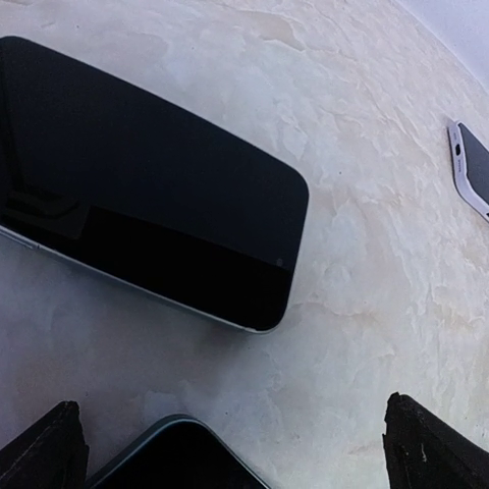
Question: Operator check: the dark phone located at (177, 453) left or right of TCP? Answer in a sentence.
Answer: Measured against the claw, the dark phone located at (177, 453) lies left.

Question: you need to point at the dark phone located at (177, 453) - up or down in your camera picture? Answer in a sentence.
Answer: As shown by the wrist cam, the gripper reaches the dark phone located at (177, 453) in aim by moving down.

